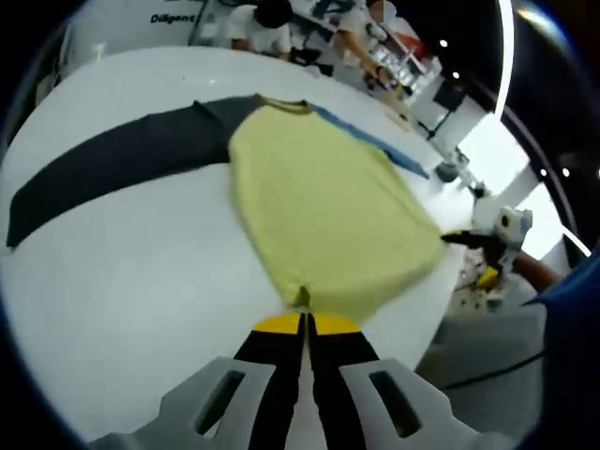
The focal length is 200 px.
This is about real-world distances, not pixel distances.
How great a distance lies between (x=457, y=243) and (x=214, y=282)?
0.426m

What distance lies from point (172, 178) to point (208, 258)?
8.9cm

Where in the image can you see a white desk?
(123, 299)

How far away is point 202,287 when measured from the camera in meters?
0.120

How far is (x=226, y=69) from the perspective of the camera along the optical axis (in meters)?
0.393

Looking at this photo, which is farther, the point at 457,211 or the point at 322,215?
the point at 457,211

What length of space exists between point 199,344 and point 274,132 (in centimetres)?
27.3

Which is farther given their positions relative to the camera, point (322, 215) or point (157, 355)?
point (322, 215)

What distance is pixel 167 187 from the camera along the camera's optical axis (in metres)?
0.146

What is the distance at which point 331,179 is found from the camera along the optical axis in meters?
0.261

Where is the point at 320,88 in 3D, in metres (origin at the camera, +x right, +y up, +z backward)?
(0.060, 0.530, -0.644)

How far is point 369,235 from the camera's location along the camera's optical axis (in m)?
0.230

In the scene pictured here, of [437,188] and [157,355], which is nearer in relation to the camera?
[157,355]

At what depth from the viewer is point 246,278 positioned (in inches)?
5.44

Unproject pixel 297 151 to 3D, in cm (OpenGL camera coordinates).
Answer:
(-1.0, 10.2, -26.4)

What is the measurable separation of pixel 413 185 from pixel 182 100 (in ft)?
1.720

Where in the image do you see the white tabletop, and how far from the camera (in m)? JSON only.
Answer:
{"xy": [141, 272], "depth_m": 0.101}

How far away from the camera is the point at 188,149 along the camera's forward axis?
180 mm

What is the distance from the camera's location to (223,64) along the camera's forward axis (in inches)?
16.73

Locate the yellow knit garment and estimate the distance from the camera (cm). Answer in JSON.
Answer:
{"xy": [322, 202], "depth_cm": 22.5}
